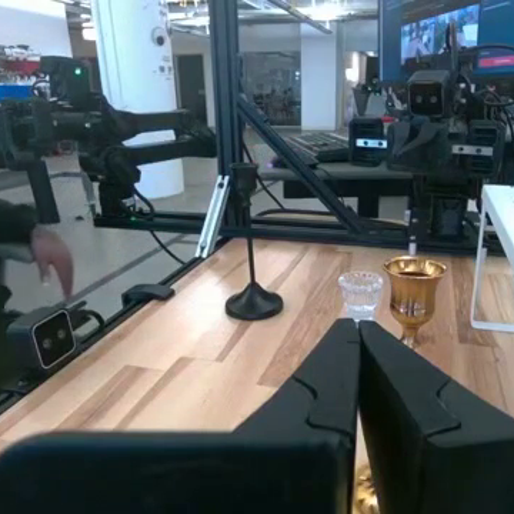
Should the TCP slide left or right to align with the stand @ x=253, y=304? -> left
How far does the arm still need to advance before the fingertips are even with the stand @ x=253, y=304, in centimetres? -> 38.7
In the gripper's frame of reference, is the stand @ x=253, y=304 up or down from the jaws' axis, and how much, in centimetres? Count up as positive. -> -17.9
